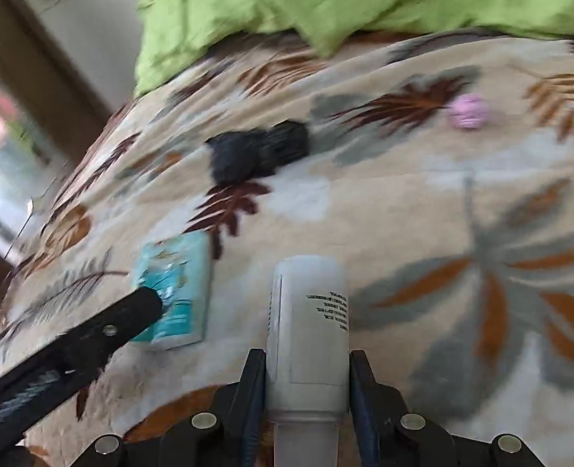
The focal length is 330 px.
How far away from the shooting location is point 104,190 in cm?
39.2

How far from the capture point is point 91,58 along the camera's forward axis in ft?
2.750

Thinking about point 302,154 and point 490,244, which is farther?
point 302,154

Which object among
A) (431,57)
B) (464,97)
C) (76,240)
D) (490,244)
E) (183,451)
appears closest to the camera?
(183,451)

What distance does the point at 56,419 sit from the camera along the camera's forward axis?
0.576 ft

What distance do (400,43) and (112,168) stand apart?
41.9 centimetres

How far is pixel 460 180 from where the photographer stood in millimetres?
176

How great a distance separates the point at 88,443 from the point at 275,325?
0.560ft

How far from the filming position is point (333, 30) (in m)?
0.342

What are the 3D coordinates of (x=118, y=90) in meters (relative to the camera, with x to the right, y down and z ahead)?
(-0.578, -0.506, 0.942)

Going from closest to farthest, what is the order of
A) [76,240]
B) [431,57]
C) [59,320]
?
[59,320], [431,57], [76,240]

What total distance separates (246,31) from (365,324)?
44.3cm

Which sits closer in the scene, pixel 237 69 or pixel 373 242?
pixel 373 242

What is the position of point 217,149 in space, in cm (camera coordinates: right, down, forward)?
(-5.2, -6.4, 23.8)

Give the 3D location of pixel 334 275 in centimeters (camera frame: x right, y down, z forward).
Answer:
(1.7, 1.5, 11.6)

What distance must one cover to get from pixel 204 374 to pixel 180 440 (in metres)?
0.101

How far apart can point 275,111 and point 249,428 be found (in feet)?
0.947

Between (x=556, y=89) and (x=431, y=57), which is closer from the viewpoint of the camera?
(x=556, y=89)

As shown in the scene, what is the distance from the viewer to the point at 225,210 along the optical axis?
0.241m

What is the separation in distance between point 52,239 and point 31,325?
154 mm

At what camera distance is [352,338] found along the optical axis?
14.5 cm

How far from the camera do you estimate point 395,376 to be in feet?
0.410

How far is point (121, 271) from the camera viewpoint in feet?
0.827
